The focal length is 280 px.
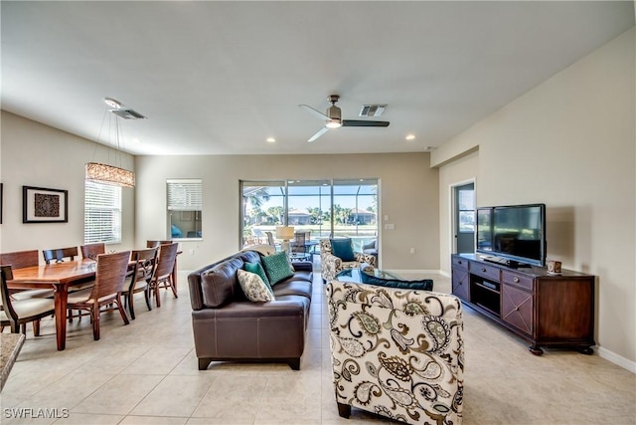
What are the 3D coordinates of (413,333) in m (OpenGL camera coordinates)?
(0.55, -0.70, -1.60)

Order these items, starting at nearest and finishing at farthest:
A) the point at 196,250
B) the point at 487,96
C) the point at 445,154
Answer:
the point at 487,96 → the point at 445,154 → the point at 196,250

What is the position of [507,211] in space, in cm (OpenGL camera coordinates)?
(233, 1, -339)

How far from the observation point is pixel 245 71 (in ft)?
9.41

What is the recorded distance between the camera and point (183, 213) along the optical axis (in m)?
6.70

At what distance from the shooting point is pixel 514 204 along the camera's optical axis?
12.0 ft

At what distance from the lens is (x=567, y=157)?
2902 millimetres

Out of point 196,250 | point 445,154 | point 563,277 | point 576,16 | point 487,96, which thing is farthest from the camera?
point 196,250

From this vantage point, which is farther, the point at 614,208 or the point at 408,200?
the point at 408,200

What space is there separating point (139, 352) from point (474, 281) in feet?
13.3

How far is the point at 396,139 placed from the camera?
17.6 feet

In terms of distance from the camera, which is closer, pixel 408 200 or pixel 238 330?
pixel 238 330

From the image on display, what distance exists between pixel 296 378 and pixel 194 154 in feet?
18.9

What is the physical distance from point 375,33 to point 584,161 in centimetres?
241

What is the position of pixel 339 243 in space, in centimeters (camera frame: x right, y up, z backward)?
(43, -62, -553)

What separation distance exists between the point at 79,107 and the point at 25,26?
6.05 feet

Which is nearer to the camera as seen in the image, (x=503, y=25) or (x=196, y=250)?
(x=503, y=25)

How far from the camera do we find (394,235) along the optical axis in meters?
6.42

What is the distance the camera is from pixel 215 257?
6.60m

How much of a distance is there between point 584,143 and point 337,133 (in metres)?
3.30

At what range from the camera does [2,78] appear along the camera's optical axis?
117 inches

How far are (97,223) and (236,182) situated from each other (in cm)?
286

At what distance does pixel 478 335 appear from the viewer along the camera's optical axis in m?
3.16
